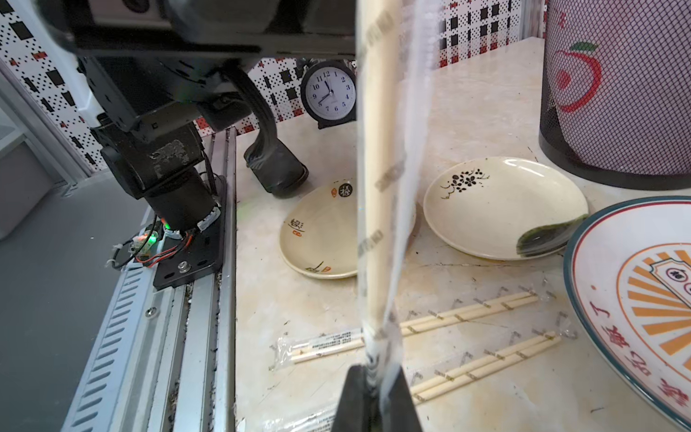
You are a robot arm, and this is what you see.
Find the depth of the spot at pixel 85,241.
18.4 in
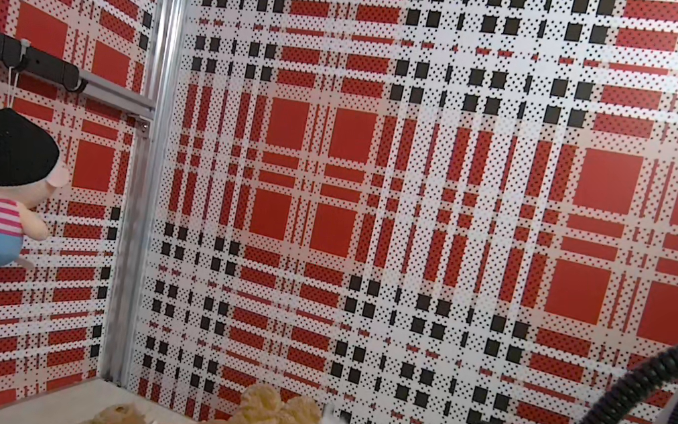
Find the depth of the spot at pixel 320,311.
28.4 in
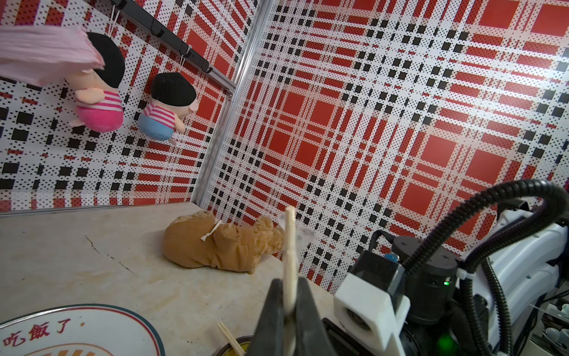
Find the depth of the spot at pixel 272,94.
30.3 in
